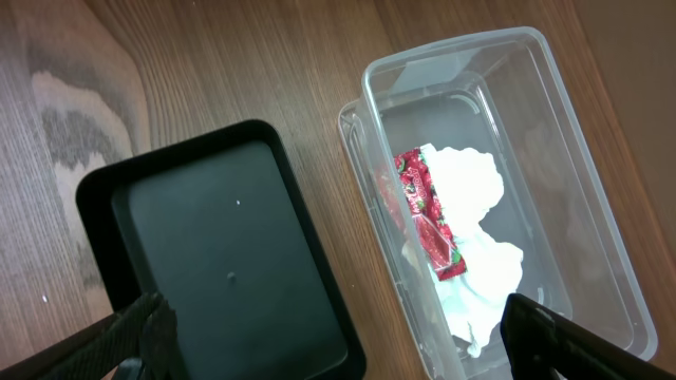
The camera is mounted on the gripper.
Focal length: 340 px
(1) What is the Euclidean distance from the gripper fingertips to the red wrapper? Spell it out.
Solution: eleven inches
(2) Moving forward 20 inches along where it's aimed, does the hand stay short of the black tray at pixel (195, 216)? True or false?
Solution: false
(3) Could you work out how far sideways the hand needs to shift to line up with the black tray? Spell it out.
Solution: six inches left
